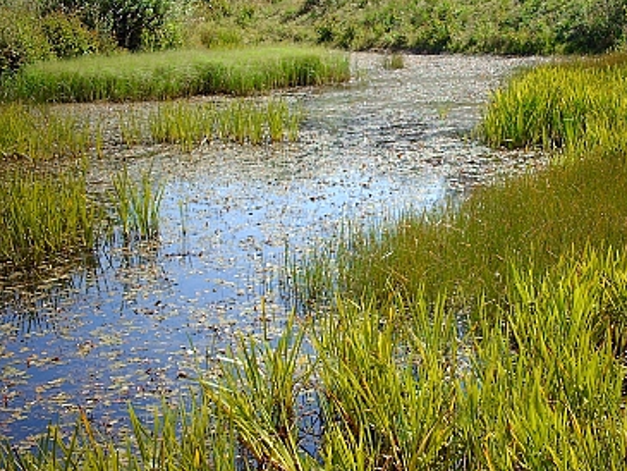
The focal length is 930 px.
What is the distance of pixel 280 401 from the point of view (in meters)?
2.97

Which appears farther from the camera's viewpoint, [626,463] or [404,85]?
[404,85]

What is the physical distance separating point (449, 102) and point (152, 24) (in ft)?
20.5

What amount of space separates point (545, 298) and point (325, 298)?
127cm

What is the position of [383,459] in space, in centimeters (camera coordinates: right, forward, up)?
(20, 259, -62)

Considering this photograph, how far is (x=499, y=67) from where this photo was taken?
44.3 ft

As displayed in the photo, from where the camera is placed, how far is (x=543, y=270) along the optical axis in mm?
3671

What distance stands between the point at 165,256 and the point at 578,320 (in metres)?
2.79

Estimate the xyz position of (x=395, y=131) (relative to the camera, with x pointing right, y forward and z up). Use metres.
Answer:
(0.77, 8.58, 0.97)

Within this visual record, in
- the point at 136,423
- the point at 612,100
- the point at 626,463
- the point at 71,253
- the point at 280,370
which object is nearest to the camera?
the point at 626,463

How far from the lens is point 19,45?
12529 mm

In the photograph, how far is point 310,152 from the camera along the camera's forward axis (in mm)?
7853

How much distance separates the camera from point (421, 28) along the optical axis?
1769 cm

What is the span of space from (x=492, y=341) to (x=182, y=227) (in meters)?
3.24

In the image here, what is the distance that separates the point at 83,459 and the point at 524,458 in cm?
127

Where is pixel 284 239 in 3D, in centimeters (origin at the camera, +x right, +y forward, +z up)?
(-16, 520, -2)

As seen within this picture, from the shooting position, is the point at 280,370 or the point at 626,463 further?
the point at 280,370

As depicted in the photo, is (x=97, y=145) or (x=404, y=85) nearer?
(x=97, y=145)

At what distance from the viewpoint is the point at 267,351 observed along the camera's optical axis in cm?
311

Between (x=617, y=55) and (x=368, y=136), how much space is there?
3969mm

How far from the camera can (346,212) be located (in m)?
5.68

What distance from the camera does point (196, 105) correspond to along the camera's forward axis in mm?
10470

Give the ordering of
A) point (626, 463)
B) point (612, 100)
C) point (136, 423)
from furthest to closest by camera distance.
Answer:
point (612, 100)
point (136, 423)
point (626, 463)
